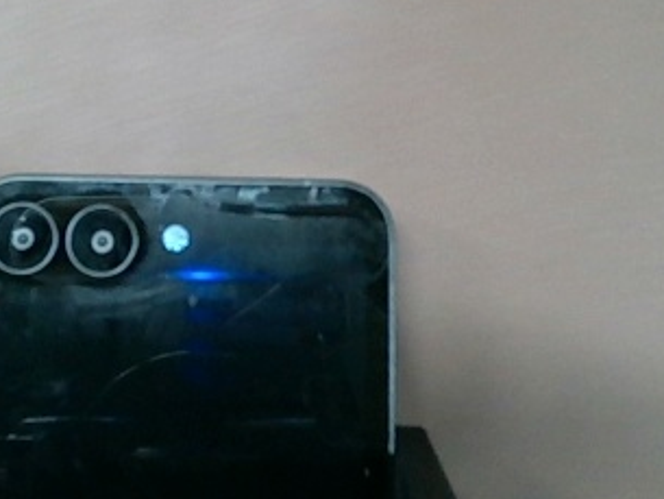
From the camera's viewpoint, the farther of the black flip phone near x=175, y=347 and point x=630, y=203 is point x=630, y=203.
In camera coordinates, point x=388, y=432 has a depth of 5.7 inches.
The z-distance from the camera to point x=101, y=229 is 5.4 inches.
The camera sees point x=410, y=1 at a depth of 6.3 inches.
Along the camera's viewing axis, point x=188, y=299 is 5.5 inches out.
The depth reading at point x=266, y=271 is 5.5 inches.
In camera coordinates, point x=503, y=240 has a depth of 6.4 inches.
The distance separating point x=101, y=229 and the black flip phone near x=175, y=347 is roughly 0.9 inches.
